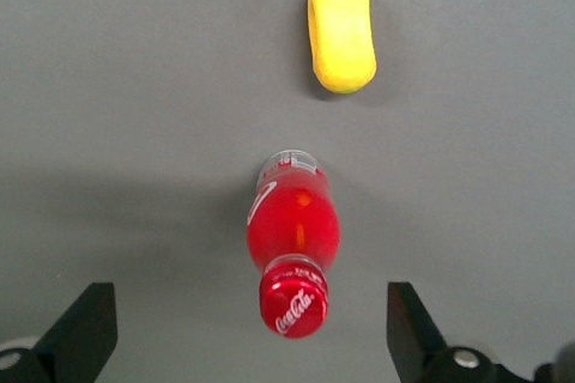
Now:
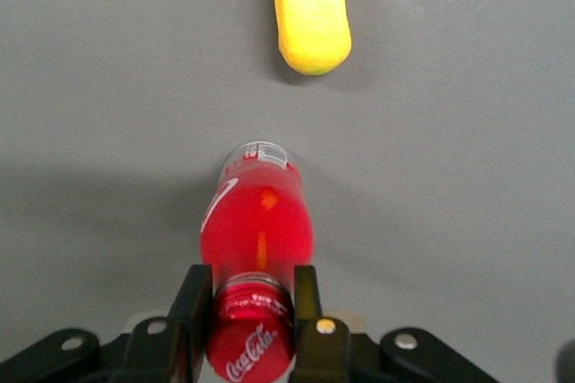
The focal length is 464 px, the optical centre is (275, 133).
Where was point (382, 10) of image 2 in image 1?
[402, 35]
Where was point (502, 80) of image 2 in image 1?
[509, 96]
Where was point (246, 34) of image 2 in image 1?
[283, 57]
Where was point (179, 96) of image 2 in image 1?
[225, 111]
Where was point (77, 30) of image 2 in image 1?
[138, 55]
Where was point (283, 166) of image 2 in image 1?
[313, 172]
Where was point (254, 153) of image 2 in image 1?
[288, 160]
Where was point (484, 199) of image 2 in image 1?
[494, 201]
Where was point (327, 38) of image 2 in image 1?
[356, 63]
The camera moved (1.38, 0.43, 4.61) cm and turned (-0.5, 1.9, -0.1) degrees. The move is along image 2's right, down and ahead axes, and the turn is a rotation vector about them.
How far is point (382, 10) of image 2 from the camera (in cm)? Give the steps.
Match in image 1: (402, 35)
Lens distortion: small
With the camera's turn undone = (402, 35) rotated by (0.5, -1.9, 0.1) degrees = (386, 32)
Shift in y = 32 - 10 = 22 px
Pixels from centre = 32 - 133 = -101 px
Depth = (focal length · move down - pixels from centre · move ahead) / shift = (464 · 0.43 - (-101) · 4.61) / 22 = (199.52 - (-465.61)) / 22 = 665.13 / 22 = 30.2 cm
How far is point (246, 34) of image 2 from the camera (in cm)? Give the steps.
Match in image 1: (283, 57)
Lens distortion: small
With the camera's turn undone = (283, 57) rotated by (0.5, -1.9, 0.1) degrees = (268, 53)
Shift in x = 268 - 246 = 22 px
Pixels from centre = 268 - 275 = -7 px
Depth = (focal length · move right - pixels from centre · move ahead) / shift = (464 · 1.38 - (-7) · 4.61) / 22 = (640.32 - (-32.27)) / 22 = 672.59 / 22 = 30.6 cm
